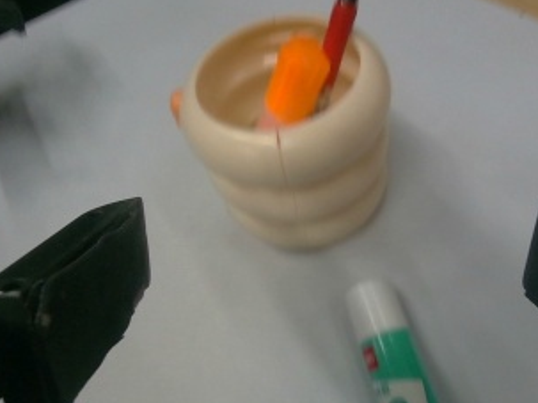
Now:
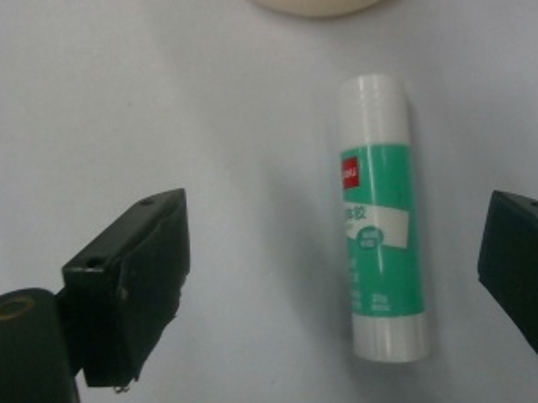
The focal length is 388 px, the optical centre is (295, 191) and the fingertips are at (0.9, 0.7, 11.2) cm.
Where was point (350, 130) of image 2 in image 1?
[361, 324]
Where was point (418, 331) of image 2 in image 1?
out of view
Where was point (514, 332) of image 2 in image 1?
out of view
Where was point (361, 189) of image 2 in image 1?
[380, 368]
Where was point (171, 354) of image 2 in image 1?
out of view
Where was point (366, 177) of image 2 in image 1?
[382, 358]
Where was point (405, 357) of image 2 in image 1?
out of view
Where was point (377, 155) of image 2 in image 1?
[386, 339]
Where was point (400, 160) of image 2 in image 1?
[404, 339]
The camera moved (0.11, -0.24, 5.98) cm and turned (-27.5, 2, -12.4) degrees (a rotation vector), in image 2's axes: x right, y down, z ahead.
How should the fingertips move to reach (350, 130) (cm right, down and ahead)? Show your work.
Match in image 1: (361, 324)
Lens distortion: small
Without the rotation = (361, 324) rotated by (27.5, -2, 12.4) degrees = (335, 143)
Disparity in x = 335 - 350 = -15 px
Pixels from centre = 335 - 295 = 40 px
Depth = (focal length * move right - pixels from centre * move ahead) / disparity = (388 * 0.11 - 40 * 5.98) / (-15) = (42.68 - 239.2) / (-15) = -196.52 / (-15) = 13.1 cm
Right of the camera = (x - centre x) * depth / focal length = (350 - 295) * 13.1 / 388 = 1.9 cm
Down from the camera = (y - centre y) * depth / focal length = (130 - 191) * 13.1 / 388 = -2.1 cm
Offset = (right, down, depth) - fingertips = (1.9, -2.1, 13.1) - (0.9, 0.7, 11.2) = (1.0, -2.8, 1.9) cm
Would closing now pinch that exact spot? no
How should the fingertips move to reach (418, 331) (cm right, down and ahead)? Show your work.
Match in image 1: out of view, so can't triangulate
Estimated depth: about 12.4 cm
Right of the camera = (x - centre x) * depth / focal length = (418 - 295) * 12.4 / 388 = 3.9 cm
Down from the camera = (y - centre y) * depth / focal length = (331 - 191) * 12.4 / 388 = 4.5 cm
Offset = (right, down, depth) - fingertips = (3.9, 4.5, 12.4) - (0.9, 0.7, 11.2) = (3.0, 3.8, 1.2) cm
Would closing now pinch that exact spot? no
